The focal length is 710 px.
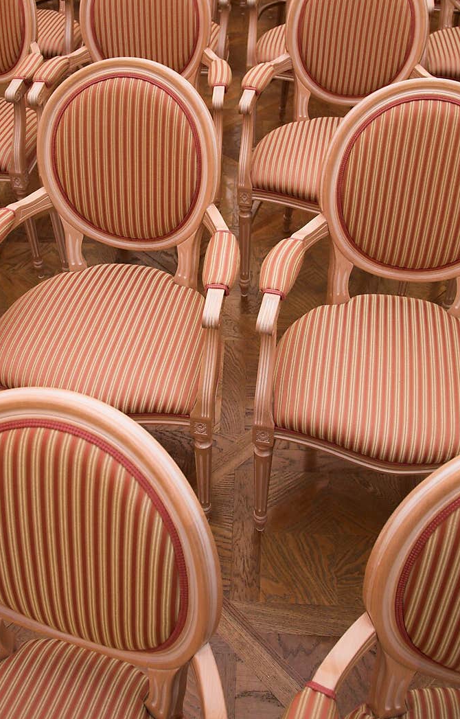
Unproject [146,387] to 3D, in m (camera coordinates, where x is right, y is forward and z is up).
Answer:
(-0.13, 1.13, -0.04)

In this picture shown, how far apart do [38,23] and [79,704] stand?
2.05 m

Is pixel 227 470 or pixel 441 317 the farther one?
pixel 227 470

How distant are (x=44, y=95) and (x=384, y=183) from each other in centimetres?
92

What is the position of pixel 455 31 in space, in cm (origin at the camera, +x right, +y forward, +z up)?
(65, 204, 95)

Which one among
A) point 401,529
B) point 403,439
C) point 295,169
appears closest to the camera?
point 401,529

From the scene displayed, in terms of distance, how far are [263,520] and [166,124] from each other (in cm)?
72

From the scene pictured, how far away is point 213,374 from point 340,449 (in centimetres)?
23

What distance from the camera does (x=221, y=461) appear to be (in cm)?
146

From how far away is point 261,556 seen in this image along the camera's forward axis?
1309mm

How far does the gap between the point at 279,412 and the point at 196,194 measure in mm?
419

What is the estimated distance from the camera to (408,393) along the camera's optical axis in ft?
3.61

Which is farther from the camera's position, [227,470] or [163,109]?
[227,470]

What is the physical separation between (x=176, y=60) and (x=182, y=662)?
4.94 ft

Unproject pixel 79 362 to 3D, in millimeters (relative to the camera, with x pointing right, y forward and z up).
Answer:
(-245, 1154, -4)

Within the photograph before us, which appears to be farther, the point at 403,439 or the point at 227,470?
the point at 227,470

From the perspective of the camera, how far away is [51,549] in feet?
2.29

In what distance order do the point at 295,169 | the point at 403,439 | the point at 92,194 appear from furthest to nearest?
the point at 295,169 → the point at 92,194 → the point at 403,439

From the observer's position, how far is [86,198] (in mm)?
1284

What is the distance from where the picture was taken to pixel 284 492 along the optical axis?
141 centimetres

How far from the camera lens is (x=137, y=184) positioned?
125 centimetres

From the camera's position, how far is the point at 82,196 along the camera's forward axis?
4.21 feet

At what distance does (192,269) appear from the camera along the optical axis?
131cm
